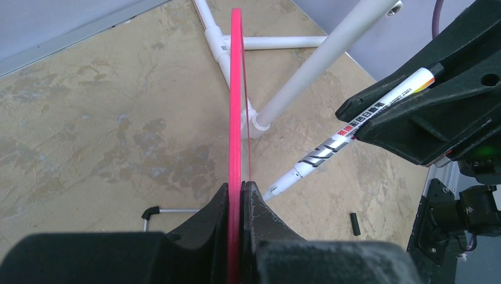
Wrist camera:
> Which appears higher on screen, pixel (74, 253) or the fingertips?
In the image, the fingertips appear higher than pixel (74, 253).
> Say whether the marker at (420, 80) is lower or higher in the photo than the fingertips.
In the photo, the marker at (420, 80) appears higher than the fingertips.
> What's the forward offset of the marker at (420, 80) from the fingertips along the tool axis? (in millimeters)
Counting only the direction the gripper points, the marker at (420, 80) is ahead of the jaw tips by 38 millimeters.
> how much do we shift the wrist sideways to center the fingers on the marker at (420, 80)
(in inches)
Taken left-right from the claw, the marker at (420, 80) is located 3.9 inches right.
